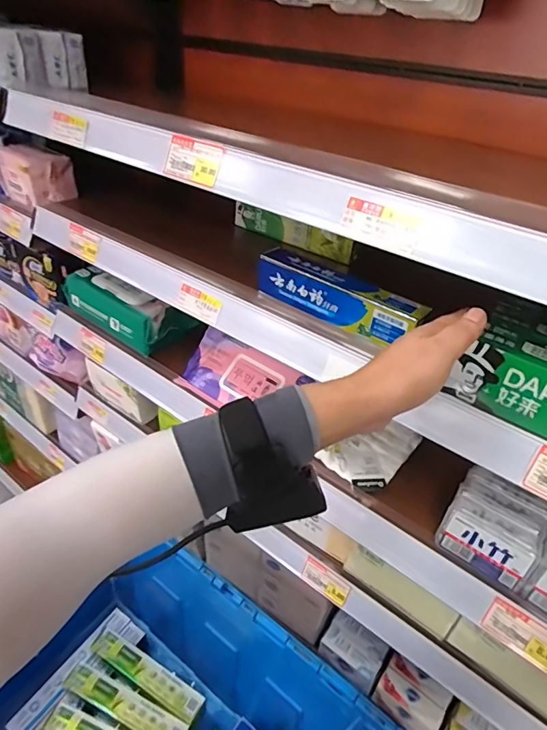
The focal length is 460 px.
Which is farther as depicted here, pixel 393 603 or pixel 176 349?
pixel 176 349

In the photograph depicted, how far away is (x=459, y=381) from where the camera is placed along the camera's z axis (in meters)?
0.390

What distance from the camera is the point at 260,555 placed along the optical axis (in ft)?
2.548

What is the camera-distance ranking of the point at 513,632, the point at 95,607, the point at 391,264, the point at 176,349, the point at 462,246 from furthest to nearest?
the point at 95,607
the point at 176,349
the point at 391,264
the point at 513,632
the point at 462,246

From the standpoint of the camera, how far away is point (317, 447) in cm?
30.0

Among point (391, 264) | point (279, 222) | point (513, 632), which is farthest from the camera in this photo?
point (279, 222)

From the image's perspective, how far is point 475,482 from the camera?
1.619 ft

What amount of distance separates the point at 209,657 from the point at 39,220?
0.745 metres

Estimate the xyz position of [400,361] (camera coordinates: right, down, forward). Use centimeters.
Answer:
(8.3, -0.2, 30.0)

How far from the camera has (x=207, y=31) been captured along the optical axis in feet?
2.268

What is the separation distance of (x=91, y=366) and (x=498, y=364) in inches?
27.60

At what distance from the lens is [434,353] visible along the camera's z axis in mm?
297

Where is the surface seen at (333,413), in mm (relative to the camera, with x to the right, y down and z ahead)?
(38, 31, 292)

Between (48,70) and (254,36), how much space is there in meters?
0.291

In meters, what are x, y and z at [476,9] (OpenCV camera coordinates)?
(0.191, -0.334, 0.433)

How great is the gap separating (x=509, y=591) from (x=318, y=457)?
22.9cm

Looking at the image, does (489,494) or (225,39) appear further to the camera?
(225,39)

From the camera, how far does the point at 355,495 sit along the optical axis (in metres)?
0.520

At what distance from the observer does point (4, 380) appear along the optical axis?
4.092 feet

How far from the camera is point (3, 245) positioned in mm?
862

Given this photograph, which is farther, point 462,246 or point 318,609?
point 318,609

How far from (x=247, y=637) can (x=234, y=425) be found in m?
0.498

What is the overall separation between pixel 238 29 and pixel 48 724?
1032 mm
